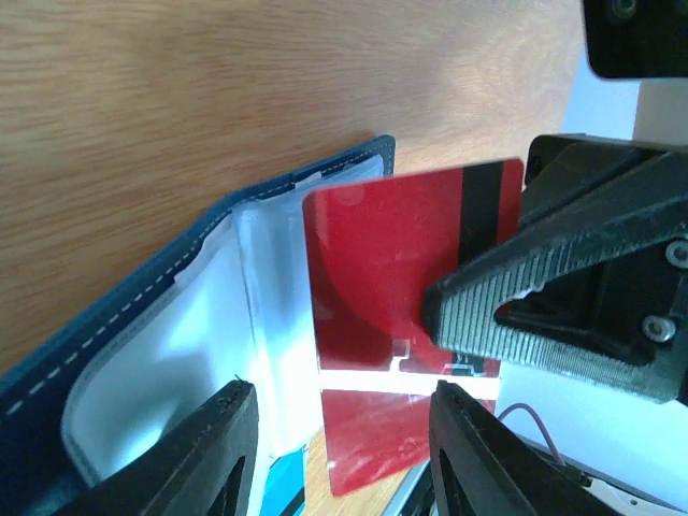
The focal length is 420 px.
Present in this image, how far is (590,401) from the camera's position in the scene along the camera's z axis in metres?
0.68

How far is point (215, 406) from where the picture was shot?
0.08m

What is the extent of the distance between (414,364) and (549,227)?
46 mm

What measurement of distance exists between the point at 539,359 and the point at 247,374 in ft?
0.27

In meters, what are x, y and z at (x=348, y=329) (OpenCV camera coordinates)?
(0.002, 0.017, 0.094)

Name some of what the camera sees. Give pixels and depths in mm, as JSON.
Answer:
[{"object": "red card", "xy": [387, 268], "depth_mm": 91}, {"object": "open card holder", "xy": [161, 355], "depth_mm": 97}]

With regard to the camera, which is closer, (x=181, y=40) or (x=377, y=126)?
(x=181, y=40)

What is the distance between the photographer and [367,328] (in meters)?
0.10

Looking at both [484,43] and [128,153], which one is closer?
[128,153]

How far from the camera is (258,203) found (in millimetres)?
112

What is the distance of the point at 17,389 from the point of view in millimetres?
75

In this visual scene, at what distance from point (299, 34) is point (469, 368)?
9.9 centimetres

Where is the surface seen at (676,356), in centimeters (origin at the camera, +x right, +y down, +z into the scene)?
(8.8, 2.7, 10.9)

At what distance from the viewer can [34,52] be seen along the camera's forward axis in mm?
66

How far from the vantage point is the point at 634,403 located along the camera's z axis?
2.121 feet

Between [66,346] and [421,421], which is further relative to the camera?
[421,421]

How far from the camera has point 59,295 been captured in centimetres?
8.0

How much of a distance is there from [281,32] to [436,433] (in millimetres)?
105
